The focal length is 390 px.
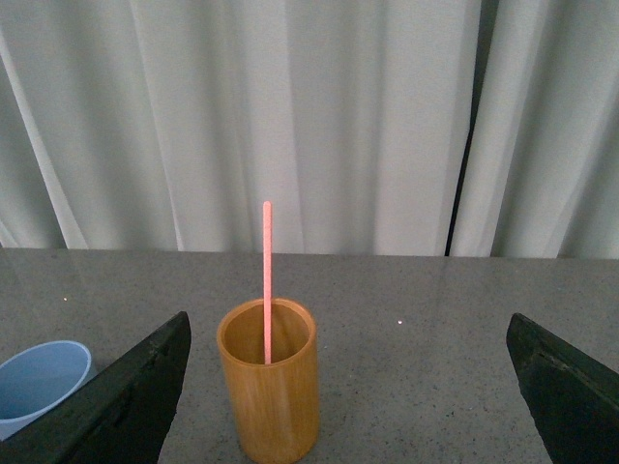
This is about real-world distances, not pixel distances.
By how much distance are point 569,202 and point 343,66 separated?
0.397 m

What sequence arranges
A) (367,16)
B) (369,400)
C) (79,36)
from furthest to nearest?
(79,36)
(367,16)
(369,400)

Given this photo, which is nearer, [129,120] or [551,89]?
[551,89]

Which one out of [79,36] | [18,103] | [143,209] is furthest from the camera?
[143,209]

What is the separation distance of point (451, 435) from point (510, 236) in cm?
39.7

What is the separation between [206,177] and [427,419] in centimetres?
44.6

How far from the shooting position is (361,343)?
1.555ft

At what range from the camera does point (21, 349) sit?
0.479m

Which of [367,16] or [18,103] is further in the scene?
[18,103]

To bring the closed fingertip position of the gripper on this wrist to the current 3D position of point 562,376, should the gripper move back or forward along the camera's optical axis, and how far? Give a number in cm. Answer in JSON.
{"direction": "back", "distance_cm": 2.1}

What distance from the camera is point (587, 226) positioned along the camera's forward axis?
0.628 metres

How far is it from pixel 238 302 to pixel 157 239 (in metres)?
0.247

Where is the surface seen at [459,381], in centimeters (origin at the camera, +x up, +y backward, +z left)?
(-15.9, -41.9, -16.4)

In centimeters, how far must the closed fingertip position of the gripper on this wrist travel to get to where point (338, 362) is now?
37.1

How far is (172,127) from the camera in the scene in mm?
549

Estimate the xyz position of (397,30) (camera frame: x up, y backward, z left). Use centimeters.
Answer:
(25.7, -47.5, -10.9)

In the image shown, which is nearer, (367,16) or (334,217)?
(367,16)

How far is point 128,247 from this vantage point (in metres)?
0.697

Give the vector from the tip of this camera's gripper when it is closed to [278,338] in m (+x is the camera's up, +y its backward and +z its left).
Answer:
(-0.074, -0.264, 0.038)

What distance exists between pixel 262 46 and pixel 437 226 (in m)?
0.370

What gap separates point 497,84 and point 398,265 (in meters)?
0.292

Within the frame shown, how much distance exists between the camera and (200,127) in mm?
554

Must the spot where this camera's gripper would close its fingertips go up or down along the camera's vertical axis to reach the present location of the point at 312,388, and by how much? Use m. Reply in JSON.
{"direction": "down", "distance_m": 0.104}

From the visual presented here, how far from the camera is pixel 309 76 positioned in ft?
1.659

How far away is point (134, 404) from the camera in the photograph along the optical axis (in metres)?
0.073

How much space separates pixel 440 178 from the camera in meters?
0.569

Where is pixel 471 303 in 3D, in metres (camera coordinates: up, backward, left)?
(-0.092, -0.534, -0.225)
